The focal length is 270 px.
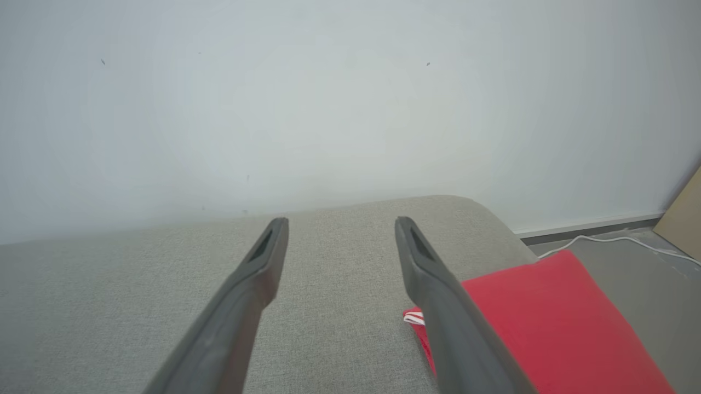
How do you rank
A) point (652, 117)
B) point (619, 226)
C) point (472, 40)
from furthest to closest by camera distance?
1. point (619, 226)
2. point (652, 117)
3. point (472, 40)

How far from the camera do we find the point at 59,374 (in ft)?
0.77

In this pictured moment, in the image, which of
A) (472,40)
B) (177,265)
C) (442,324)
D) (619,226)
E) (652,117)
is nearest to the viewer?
(442,324)

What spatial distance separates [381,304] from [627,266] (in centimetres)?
80.0

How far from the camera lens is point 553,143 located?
0.62m

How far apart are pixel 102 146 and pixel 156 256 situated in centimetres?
29.3

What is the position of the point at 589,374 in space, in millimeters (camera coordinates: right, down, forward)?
(184, 138, 197)

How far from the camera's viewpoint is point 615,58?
53.2 centimetres

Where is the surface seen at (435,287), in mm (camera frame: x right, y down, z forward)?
(24, 26, 75)

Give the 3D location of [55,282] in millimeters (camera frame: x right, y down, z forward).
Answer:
(-384, 114, 329)

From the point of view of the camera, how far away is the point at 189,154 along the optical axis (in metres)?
0.52

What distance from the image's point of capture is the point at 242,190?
58.0 centimetres

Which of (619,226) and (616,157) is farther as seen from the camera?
(619,226)

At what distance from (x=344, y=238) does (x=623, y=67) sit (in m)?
0.69

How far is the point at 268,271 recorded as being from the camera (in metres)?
0.08

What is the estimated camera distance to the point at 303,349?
25.5cm

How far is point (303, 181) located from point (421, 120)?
0.920 feet

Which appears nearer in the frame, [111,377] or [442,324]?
[442,324]

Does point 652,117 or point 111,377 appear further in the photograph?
point 652,117

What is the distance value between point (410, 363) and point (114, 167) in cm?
62.1

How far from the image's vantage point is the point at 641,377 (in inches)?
7.58

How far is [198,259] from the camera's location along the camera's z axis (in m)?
0.36

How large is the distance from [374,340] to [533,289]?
16.2 cm
